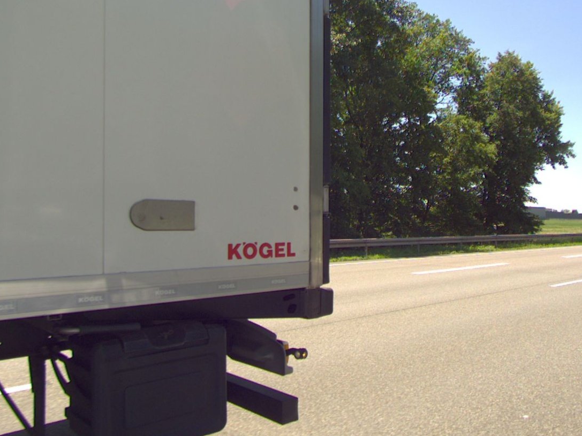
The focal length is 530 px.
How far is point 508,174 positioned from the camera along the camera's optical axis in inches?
1838

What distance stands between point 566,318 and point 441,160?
27363mm

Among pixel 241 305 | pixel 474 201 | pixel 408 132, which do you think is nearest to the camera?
pixel 241 305

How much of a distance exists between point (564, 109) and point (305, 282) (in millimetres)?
42276

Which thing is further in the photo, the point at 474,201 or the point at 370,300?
the point at 474,201

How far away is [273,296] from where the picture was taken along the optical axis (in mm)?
10363

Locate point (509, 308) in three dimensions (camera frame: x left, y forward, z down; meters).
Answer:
(-3.64, 9.05, 1.46)

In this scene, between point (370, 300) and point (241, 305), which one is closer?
point (241, 305)

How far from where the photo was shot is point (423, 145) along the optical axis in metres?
38.3

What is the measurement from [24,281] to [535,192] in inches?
2047

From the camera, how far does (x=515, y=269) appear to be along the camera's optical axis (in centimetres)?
1605

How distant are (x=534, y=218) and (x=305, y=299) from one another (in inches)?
1668

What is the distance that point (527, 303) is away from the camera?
9665 mm

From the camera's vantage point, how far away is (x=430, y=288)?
1153 centimetres

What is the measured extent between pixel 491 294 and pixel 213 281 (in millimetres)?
6127

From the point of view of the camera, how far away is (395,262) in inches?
726

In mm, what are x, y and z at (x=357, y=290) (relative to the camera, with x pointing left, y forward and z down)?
(-1405, 11223, 1458)

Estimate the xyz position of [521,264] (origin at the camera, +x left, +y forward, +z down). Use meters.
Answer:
(-7.68, 18.10, 1.49)

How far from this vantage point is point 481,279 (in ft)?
44.1

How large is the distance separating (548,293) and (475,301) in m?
2.07

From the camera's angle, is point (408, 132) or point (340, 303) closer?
point (340, 303)

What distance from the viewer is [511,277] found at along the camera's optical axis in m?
13.9

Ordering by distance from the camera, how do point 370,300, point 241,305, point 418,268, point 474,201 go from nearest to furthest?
point 241,305 → point 370,300 → point 418,268 → point 474,201
